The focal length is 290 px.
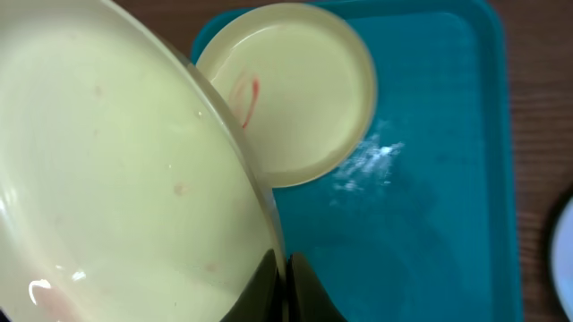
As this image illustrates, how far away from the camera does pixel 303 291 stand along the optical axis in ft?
0.215

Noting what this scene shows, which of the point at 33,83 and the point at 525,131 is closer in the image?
the point at 33,83

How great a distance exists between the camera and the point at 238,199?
102mm

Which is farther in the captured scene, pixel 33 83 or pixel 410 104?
pixel 410 104

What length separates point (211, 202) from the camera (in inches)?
4.18

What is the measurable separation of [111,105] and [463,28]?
313 mm

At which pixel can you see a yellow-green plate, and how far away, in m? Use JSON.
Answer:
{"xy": [117, 197], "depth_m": 0.121}

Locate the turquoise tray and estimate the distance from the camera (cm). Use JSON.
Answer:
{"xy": [430, 180], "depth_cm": 26.8}

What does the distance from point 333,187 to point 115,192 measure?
200 mm

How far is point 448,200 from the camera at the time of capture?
0.864 feet

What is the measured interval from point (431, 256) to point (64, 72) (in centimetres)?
29.0

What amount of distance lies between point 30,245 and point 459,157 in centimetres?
31.3

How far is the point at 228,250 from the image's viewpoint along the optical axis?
107 mm

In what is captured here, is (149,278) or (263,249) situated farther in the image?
(149,278)

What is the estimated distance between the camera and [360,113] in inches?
11.05

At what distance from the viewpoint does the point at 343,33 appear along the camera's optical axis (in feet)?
0.952

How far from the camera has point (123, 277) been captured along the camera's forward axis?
0.128 metres

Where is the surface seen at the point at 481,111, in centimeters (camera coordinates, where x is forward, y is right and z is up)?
(26.7, 18.3, 4.5)

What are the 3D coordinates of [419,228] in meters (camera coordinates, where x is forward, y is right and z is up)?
(0.264, 0.124, -0.063)
